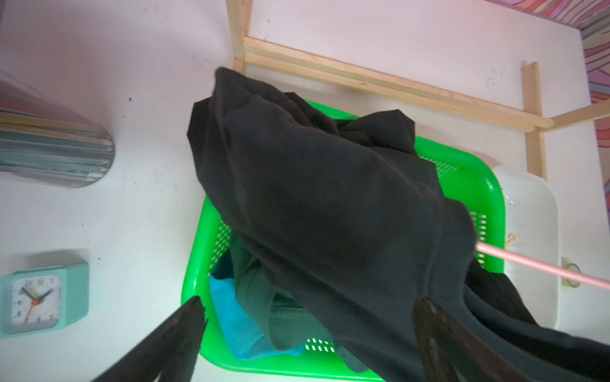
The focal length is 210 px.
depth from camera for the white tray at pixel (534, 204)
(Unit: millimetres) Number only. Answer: 385
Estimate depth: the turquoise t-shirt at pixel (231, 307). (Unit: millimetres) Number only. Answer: 205
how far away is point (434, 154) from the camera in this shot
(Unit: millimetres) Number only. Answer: 280
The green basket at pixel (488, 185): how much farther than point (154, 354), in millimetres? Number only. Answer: 231
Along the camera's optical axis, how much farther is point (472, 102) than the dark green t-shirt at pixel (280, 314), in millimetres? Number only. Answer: 194
